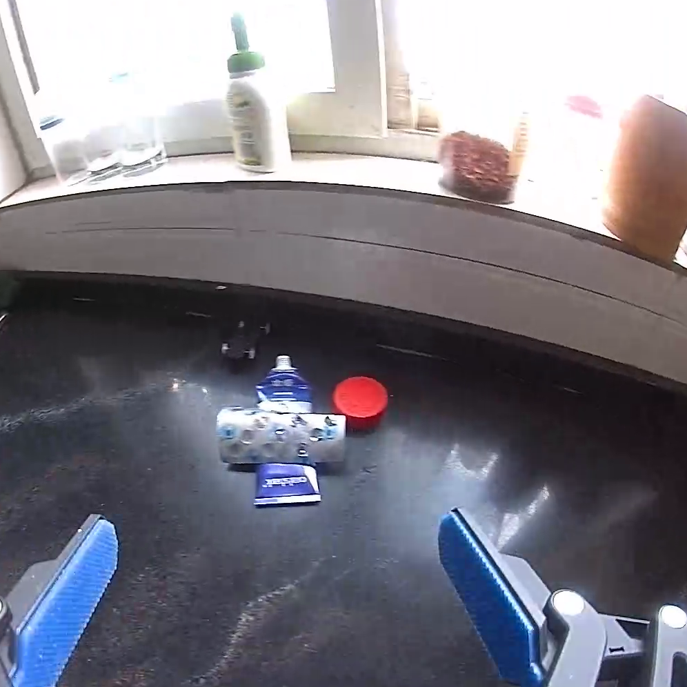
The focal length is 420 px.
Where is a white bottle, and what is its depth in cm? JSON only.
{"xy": [255, 124], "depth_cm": 33.1}
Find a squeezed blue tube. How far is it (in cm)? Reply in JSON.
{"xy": [286, 386], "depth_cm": 40.7}
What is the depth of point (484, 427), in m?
0.36
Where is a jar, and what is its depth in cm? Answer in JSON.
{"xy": [476, 165], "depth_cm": 29.0}
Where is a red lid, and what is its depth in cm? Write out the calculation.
Pixel: (361, 401)
Endpoints: (332, 404), (387, 404)
Span in pixels = 387 - 332 = 55 px
Actual span: about 5.0 cm
Distance = focal length * actual span / span in pixels = 420 * 5.0 / 55 = 38.2 cm
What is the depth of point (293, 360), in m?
0.44
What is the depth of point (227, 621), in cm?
28.5
